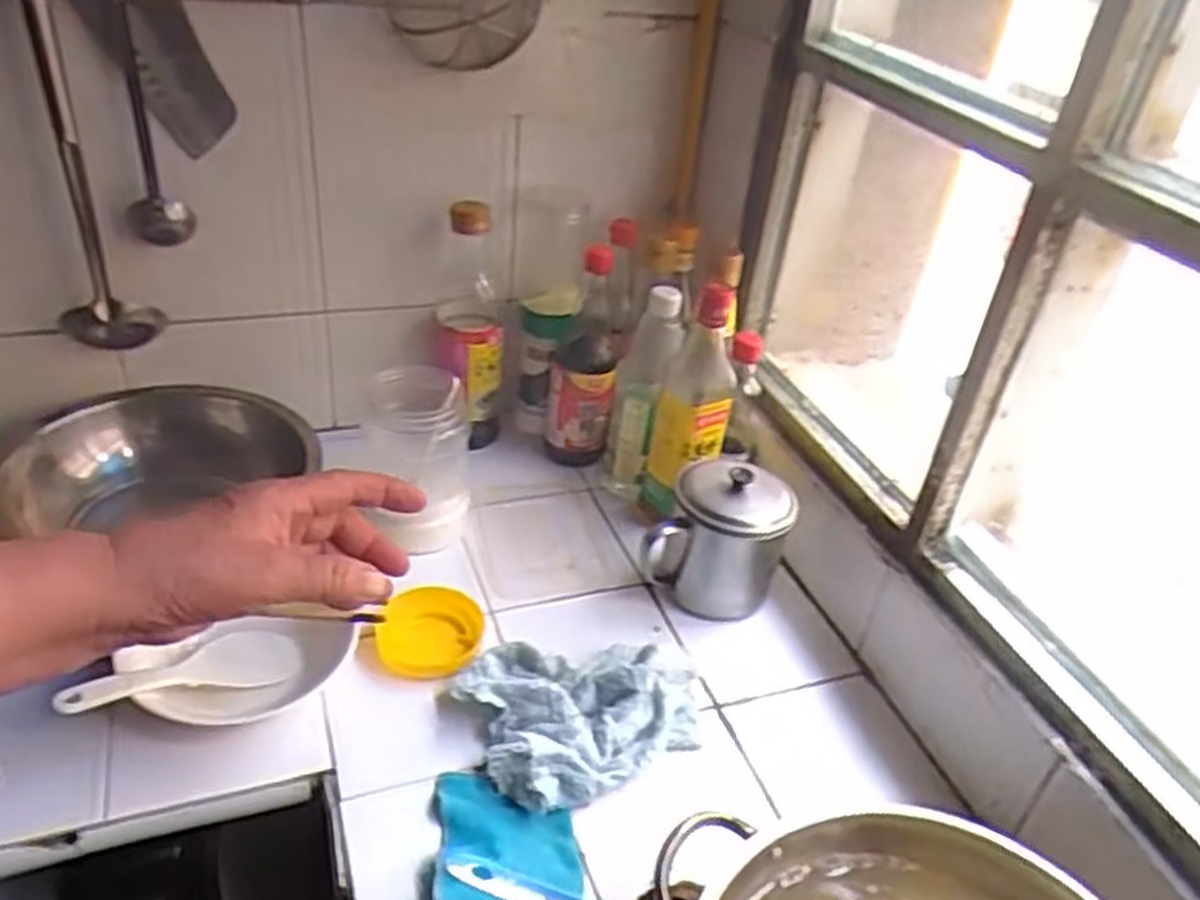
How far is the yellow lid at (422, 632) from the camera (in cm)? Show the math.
Edges: (372, 631), (485, 631)
Actual size across the view ≈ 9.2 cm
Size in the image = 485 − 372 = 113 px
Focal length ≈ 920 px
Depth = focal length × actual size ÷ size in the image = 920 × 9.2 ÷ 113 = 74.9 cm
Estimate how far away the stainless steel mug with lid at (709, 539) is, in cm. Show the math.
Edges: (750, 462), (690, 614)
Actual size across the view ≈ 14.4 cm
Size in the image = √((750 − 690)² + (614 − 462)²) = 163 px
Depth = focal length × actual size ÷ size in the image = 920 × 14.4 ÷ 163 = 81.3 cm
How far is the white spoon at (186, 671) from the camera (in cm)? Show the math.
Edges: (55, 696), (299, 660)
Actual size across the view ≈ 17.8 cm
Size in the image = √((299 − 55)² + (696 − 660)²) = 247 px
Depth = focal length × actual size ÷ size in the image = 920 × 17.8 ÷ 247 = 66.3 cm
